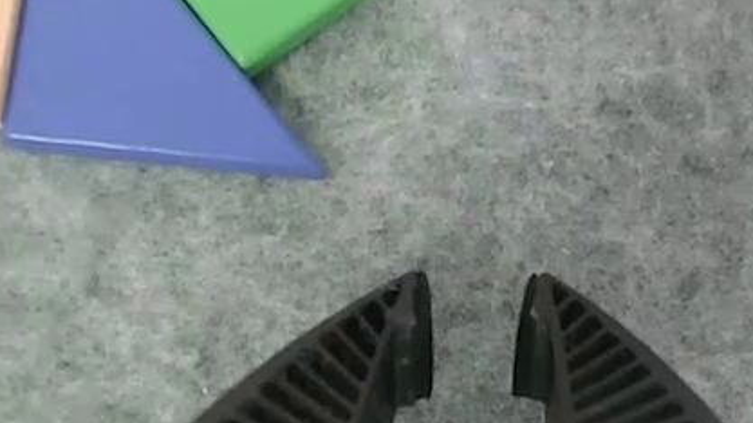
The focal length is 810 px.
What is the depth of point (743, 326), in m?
0.159
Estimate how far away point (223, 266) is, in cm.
13.8
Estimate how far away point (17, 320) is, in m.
0.130
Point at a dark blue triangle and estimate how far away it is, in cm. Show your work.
Position in the image: (125, 53)
Opposite edges: (30, 148), (192, 12)
Span in pixels = √((192 − 30)² + (148 − 12)²) = 212 px
Actual span ≈ 3.2 cm
Depth = focal length × actual span / span in pixels = 810 × 3.2 / 212 = 12.2 cm
